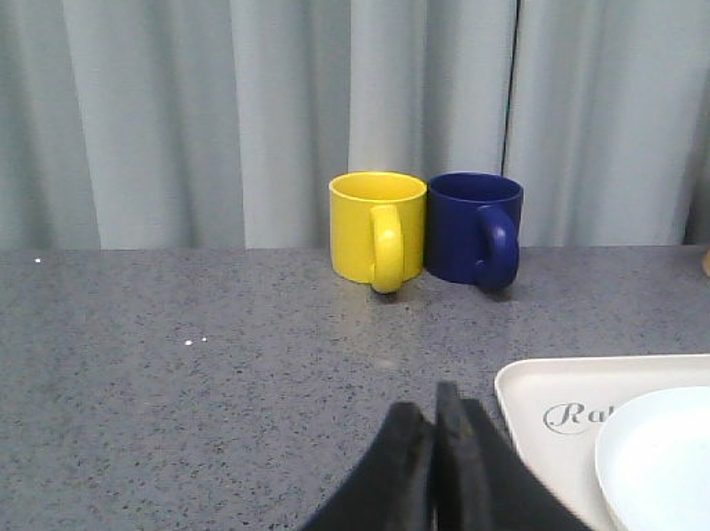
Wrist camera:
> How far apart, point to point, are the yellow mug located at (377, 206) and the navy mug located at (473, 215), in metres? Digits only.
0.082
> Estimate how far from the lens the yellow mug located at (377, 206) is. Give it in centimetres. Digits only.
57.5
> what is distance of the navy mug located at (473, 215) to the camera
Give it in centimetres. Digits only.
58.3
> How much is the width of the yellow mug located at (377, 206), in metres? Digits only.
0.084
